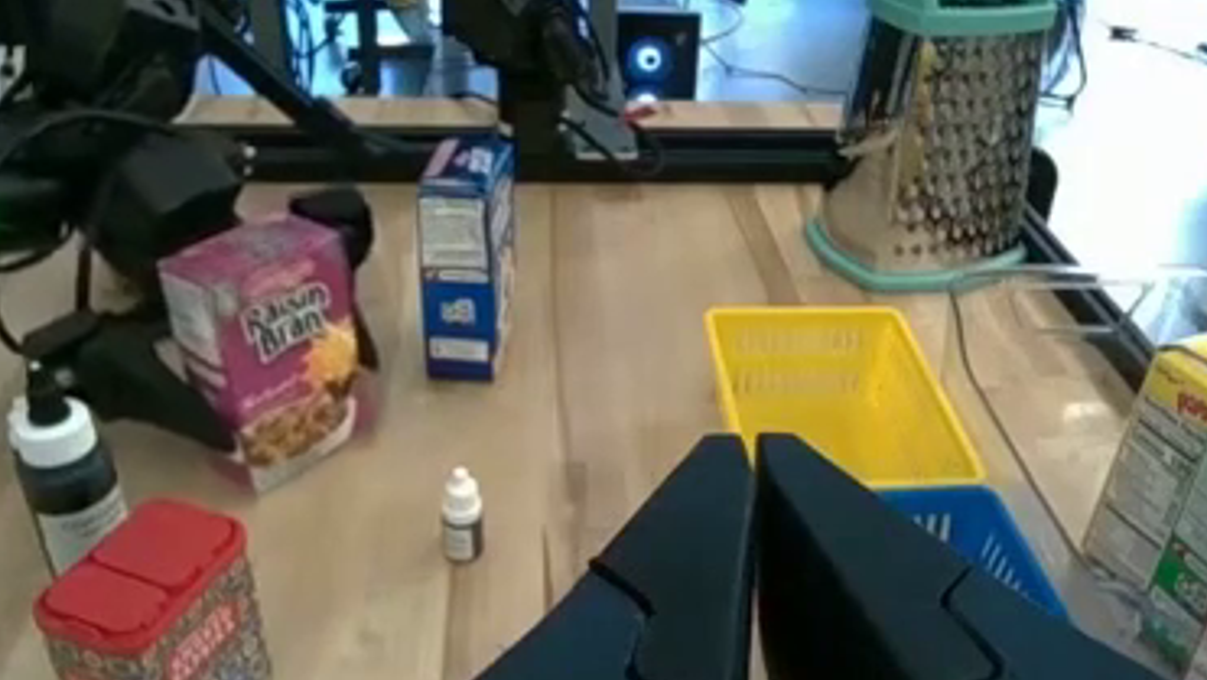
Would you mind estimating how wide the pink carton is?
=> Approximately 0.082 metres.
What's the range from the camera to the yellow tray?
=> Approximately 0.604 metres.
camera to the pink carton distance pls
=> The depth is 0.484 metres.
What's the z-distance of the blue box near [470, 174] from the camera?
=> The blue box near [470, 174] sits about 0.575 metres away.
